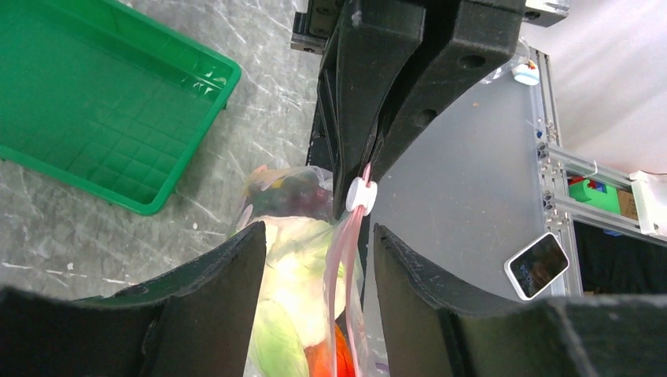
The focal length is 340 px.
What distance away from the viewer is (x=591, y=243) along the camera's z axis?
88.1 cm

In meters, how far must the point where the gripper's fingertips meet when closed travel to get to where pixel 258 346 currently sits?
0.141

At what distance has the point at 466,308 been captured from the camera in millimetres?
62

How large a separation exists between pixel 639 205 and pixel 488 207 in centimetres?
43.2

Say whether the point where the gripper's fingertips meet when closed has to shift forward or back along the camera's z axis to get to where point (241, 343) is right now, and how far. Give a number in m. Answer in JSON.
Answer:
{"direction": "back", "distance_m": 0.039}

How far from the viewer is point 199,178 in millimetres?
475

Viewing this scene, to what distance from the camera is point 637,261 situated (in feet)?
2.796

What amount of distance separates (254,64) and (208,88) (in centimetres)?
9.3

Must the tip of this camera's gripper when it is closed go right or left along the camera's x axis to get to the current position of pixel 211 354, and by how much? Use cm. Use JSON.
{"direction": "left", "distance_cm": 2.4}

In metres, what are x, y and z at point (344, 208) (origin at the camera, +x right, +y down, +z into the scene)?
(0.006, 0.009, 0.180)

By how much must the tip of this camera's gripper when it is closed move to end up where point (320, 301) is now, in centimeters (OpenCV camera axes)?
(-0.3, 6.3, 9.5)

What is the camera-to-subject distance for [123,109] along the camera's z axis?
1.531 ft

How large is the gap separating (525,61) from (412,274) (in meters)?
0.855

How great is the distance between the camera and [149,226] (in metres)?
0.434

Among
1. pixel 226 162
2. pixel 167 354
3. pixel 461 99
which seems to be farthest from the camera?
pixel 461 99

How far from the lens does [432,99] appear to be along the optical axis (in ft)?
0.408

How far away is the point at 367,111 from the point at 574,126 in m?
1.289

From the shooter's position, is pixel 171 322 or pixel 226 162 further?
pixel 226 162

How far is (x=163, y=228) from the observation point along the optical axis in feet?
1.440

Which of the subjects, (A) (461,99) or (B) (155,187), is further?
(A) (461,99)

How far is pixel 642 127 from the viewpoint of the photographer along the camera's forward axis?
1.041 m

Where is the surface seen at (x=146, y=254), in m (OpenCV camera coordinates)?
(-0.233, 0.080, 0.423)

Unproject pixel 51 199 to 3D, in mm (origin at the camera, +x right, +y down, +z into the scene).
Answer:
(-340, 11, 406)

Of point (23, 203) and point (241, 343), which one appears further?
point (23, 203)

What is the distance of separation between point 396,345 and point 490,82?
0.799m

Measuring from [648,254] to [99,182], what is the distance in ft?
3.877

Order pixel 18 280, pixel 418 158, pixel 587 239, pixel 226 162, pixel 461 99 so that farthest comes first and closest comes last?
pixel 587 239
pixel 461 99
pixel 418 158
pixel 226 162
pixel 18 280
